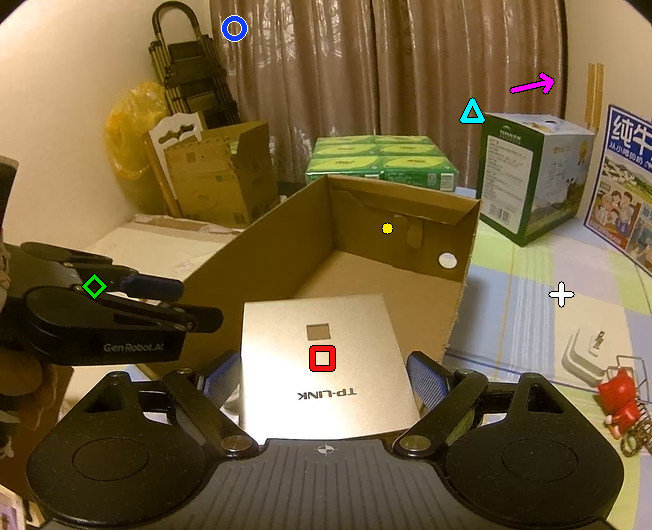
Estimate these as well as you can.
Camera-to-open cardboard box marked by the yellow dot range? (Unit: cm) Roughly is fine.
The estimated depth of the open cardboard box marked by the yellow dot from the camera is 40 cm.
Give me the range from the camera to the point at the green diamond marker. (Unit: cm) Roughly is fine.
The point at the green diamond marker sits 17 cm from the camera.
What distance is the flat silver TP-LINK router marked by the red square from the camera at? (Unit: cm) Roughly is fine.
The camera depth at the flat silver TP-LINK router marked by the red square is 14 cm.
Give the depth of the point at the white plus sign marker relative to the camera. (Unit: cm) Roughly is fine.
The distance between the lens and the point at the white plus sign marker is 35 cm.
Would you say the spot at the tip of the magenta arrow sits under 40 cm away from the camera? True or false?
False.
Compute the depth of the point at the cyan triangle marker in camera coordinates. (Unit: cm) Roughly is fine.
The point at the cyan triangle marker appears at a camera distance of 110 cm.
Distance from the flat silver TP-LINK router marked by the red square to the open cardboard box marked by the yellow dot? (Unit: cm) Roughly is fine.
The real-world distance between the open cardboard box marked by the yellow dot and the flat silver TP-LINK router marked by the red square is approximately 30 cm.
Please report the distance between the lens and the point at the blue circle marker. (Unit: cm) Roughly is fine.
The distance from the camera to the point at the blue circle marker is 129 cm.
